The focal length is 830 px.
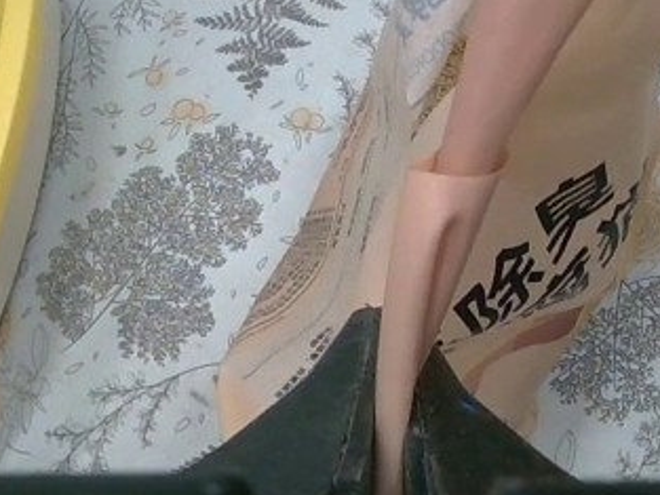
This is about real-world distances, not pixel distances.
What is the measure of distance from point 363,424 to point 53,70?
0.363m

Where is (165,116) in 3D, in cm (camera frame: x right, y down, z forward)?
(-8.1, -6.5, 41.9)

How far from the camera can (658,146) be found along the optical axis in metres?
0.375

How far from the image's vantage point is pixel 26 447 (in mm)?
392

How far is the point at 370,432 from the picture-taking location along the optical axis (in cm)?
9.3

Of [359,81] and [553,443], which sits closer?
[553,443]

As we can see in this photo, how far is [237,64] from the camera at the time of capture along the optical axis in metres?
0.420

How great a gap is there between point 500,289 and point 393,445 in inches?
3.48

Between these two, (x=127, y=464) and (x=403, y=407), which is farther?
(x=127, y=464)

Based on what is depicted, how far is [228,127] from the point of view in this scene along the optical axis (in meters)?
0.412

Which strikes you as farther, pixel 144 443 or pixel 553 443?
pixel 144 443

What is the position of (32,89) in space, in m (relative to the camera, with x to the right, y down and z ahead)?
(-0.121, -0.065, 0.348)

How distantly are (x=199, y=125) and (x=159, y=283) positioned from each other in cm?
8.1

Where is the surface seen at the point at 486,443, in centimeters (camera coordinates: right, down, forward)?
(1.6, 2.1, 8.6)

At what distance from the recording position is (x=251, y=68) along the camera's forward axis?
418mm

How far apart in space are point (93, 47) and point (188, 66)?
5.3 centimetres

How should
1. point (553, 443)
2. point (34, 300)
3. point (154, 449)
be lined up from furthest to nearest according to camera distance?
1. point (34, 300)
2. point (154, 449)
3. point (553, 443)

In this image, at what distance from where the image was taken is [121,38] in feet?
1.421

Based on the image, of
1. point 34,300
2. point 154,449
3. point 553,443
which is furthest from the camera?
point 34,300

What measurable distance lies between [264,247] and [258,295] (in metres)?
0.043

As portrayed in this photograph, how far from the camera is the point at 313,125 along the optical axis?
15.95 inches

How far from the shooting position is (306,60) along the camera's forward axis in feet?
1.359

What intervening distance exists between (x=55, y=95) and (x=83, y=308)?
112mm
